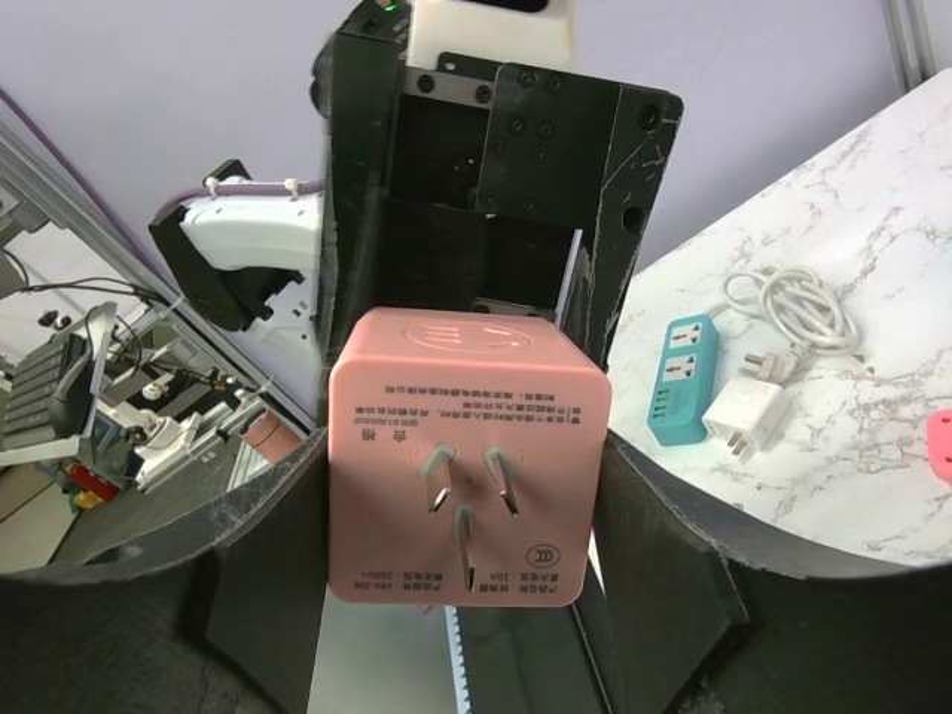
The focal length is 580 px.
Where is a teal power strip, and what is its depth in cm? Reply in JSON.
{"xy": [682, 394], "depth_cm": 58.3}
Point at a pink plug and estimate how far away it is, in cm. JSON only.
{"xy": [940, 423], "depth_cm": 43.2}
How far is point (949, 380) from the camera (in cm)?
46.7
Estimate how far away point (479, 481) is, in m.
0.12
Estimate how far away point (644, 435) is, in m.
0.62
